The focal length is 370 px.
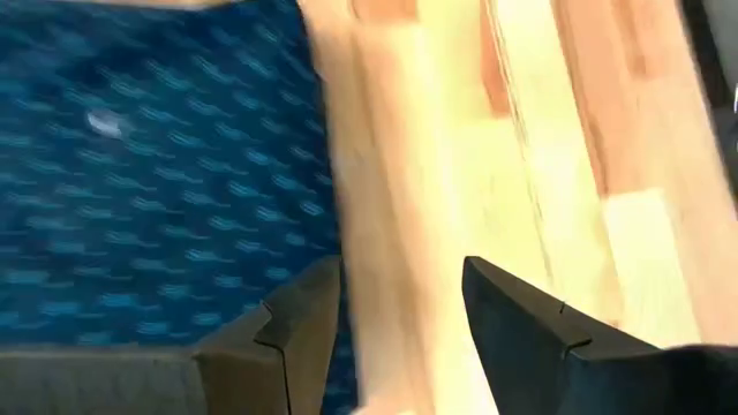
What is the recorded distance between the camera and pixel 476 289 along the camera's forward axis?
93 millimetres

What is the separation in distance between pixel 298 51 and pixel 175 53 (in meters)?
0.063

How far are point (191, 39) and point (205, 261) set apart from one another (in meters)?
0.116

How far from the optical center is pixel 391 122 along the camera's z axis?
0.212 metres

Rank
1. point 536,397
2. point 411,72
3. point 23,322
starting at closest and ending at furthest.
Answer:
1. point 536,397
2. point 23,322
3. point 411,72

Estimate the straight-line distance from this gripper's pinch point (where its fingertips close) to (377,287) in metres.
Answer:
0.091

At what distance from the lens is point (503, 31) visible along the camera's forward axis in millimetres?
232

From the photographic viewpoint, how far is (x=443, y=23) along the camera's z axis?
0.226 m

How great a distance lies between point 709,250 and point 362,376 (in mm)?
232

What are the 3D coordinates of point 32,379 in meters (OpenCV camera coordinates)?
(-0.031, 0.016, 0.034)

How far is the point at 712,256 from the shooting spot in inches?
9.24

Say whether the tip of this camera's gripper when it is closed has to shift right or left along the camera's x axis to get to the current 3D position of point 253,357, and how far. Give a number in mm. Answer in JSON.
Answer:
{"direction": "left", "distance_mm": 26}

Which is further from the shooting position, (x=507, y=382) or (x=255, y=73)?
(x=255, y=73)

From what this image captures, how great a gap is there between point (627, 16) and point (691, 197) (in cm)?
12.8

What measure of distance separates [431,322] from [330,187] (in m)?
0.090

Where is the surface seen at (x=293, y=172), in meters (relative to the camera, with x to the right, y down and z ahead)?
(-0.041, -0.020, 0.196)

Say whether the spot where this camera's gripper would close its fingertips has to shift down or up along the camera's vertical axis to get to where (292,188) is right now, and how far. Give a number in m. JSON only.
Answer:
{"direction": "up", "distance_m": 0.031}

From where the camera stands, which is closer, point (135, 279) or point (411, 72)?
point (135, 279)

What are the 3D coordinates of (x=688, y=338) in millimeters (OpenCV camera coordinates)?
(192, 77, 224)

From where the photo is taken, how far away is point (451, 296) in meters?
0.204

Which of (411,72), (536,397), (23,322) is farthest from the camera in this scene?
(411,72)

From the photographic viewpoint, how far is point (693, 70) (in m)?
0.252

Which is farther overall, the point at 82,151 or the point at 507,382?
the point at 82,151

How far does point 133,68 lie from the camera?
0.188 metres

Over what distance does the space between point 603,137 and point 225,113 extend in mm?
226

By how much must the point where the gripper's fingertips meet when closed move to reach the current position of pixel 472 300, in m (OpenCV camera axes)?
(0.016, 0.004, -0.012)

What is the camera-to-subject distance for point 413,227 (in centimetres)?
20.5
